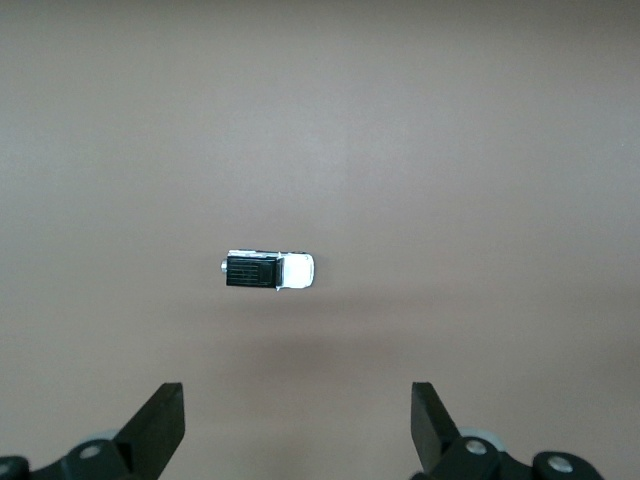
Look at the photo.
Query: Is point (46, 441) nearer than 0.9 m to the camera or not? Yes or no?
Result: Yes.
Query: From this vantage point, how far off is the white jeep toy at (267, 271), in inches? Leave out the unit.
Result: 21.2
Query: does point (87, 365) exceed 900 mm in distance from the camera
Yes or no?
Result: No.
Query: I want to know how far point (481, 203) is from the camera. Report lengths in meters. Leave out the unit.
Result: 0.574
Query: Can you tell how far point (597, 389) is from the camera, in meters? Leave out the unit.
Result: 0.599
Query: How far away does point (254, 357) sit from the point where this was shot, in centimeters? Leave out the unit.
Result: 59.7
